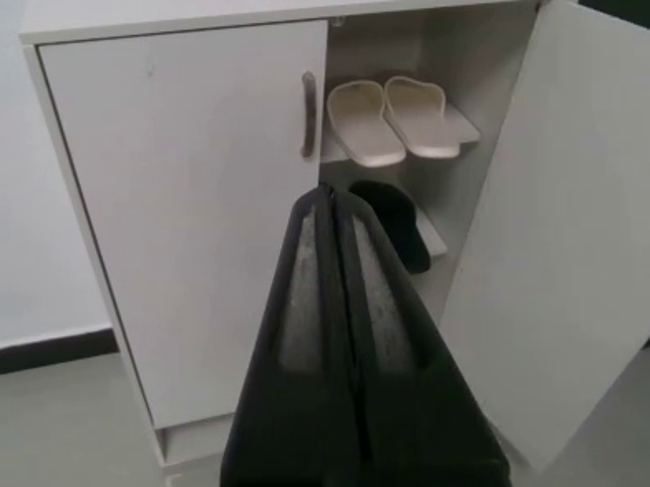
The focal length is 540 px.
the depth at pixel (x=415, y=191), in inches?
39.0 inches
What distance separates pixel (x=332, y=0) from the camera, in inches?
19.2 inches
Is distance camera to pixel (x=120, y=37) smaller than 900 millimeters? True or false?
True
